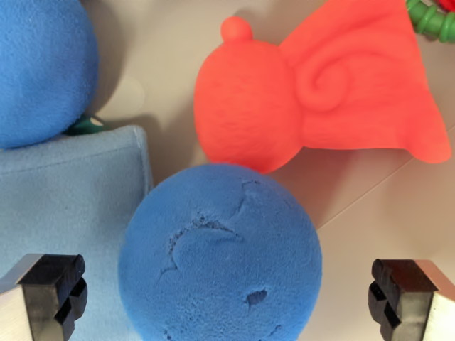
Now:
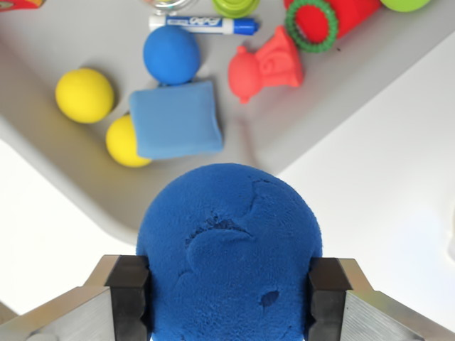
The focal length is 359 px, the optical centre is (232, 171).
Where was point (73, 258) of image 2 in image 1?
out of view
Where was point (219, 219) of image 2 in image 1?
moved
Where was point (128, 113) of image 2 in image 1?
out of view
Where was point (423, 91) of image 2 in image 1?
out of view
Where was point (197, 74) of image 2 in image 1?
[113, 105]
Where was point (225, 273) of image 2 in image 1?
moved
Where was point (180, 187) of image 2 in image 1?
moved
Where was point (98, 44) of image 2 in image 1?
out of view
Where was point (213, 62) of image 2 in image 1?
[156, 69]
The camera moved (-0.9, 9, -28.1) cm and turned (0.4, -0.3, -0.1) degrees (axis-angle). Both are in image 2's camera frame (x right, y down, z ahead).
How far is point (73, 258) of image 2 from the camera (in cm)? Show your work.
In image 1: out of view, so can't triangulate
Estimated depth: about 51.9 cm
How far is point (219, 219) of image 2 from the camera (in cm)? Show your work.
In image 1: it moved, so can't triangulate
Estimated depth: about 10.4 cm
